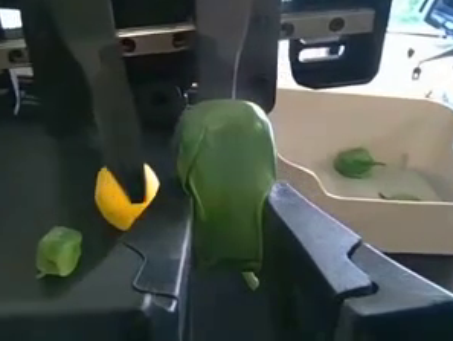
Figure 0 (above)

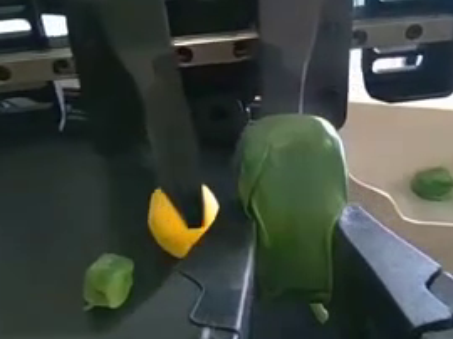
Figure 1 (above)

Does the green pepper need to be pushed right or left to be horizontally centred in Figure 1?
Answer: right
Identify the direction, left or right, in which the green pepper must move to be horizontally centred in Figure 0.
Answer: right
